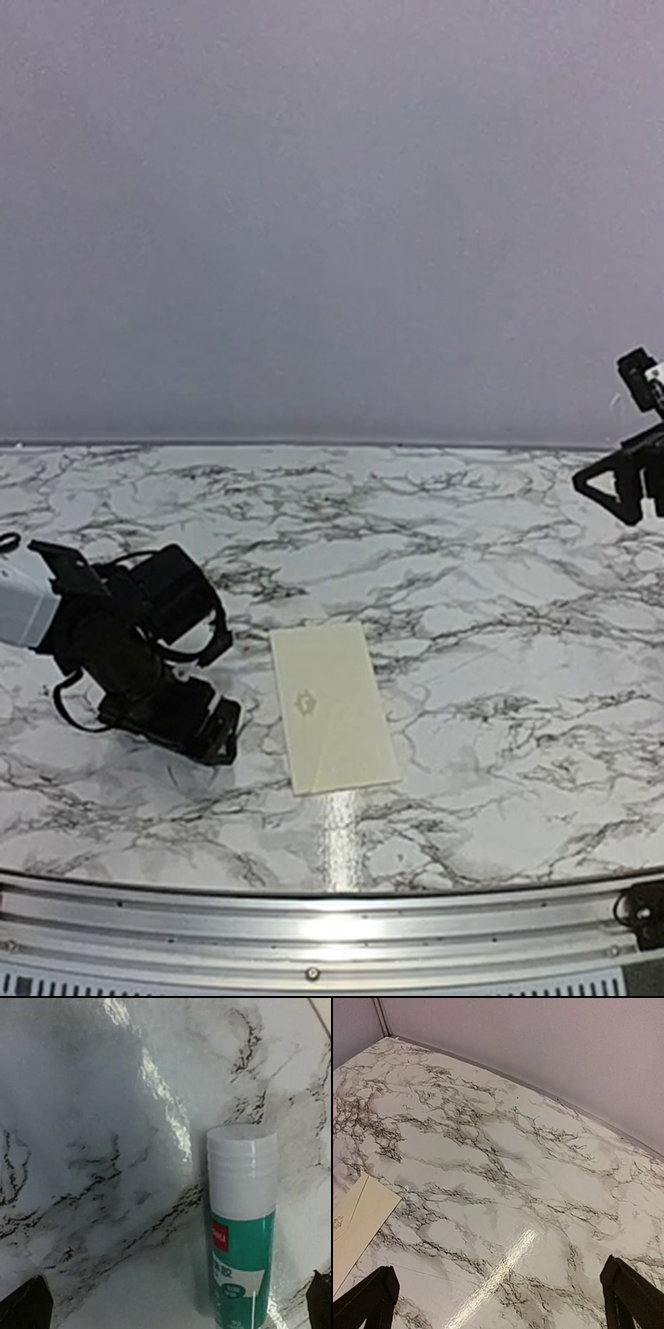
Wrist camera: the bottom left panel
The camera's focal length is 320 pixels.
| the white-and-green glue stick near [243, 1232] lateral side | right |
